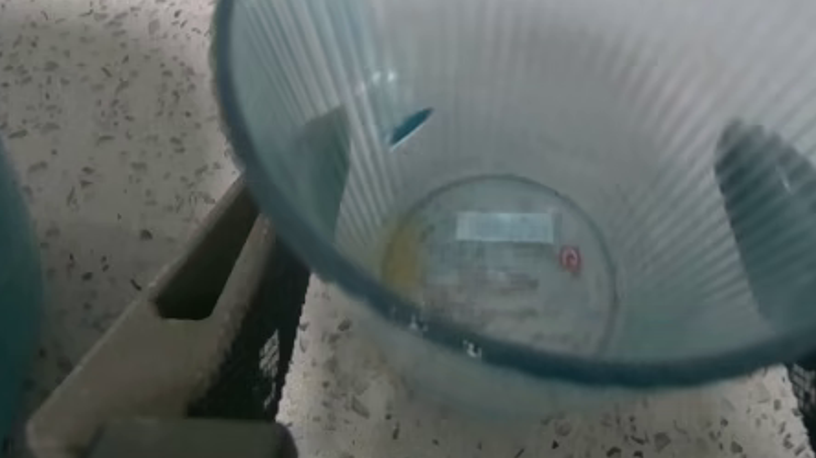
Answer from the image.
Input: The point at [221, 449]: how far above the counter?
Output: 89mm
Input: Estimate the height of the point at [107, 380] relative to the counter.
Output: 84mm
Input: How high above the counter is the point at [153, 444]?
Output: 89mm
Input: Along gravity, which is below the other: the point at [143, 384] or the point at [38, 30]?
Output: the point at [38, 30]
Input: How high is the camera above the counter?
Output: 157mm
